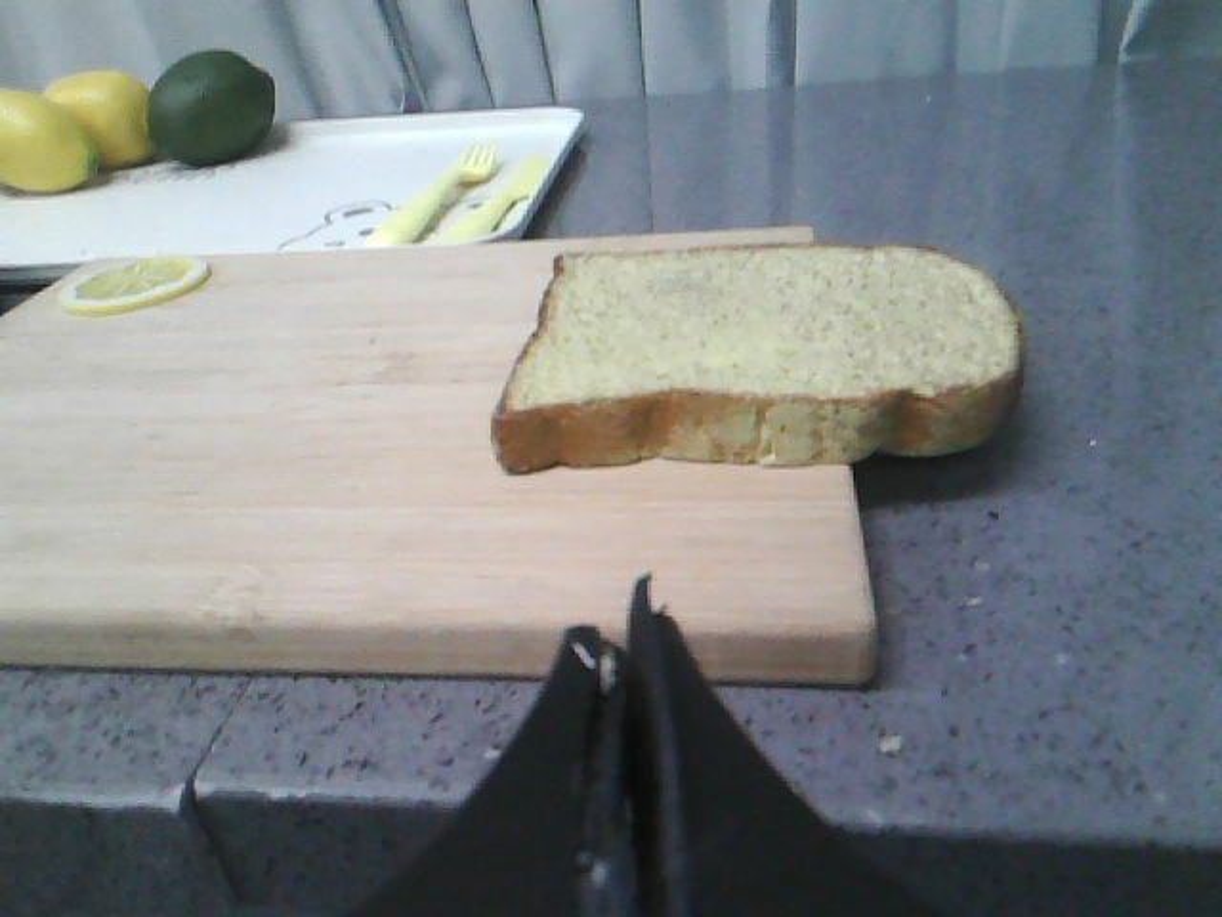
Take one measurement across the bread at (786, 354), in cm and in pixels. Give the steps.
True span ≈ 13.9 cm
Edges: (516, 361), (1020, 348)
Apparent span = √((1020 − 516)² + (361 − 348)²) = 504 px
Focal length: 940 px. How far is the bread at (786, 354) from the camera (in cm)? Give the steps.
Depth = focal length × true span ÷ apparent span = 940 × 13.9 ÷ 504 = 25.9 cm
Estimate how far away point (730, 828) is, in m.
0.071
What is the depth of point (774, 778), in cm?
7.9
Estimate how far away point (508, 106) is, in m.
0.741
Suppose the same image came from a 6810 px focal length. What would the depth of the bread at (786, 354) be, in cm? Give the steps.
Depth = focal length × true span ÷ apparent span = 6810 × 13.9 ÷ 504 = 187.8 cm
